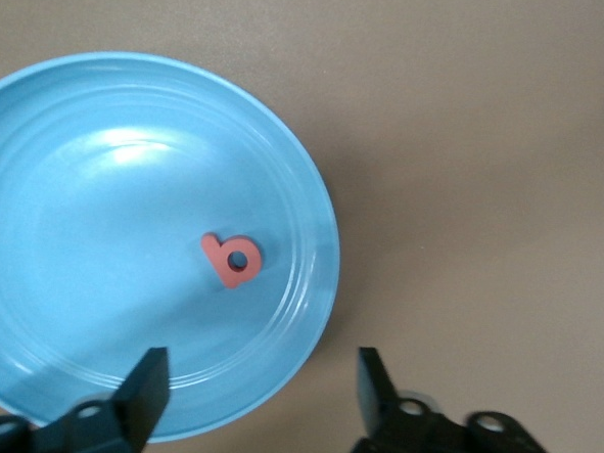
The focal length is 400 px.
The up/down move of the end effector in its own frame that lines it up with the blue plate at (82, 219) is 55 mm up.
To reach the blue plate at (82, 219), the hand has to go left.
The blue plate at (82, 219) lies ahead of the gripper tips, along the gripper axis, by 42 mm.
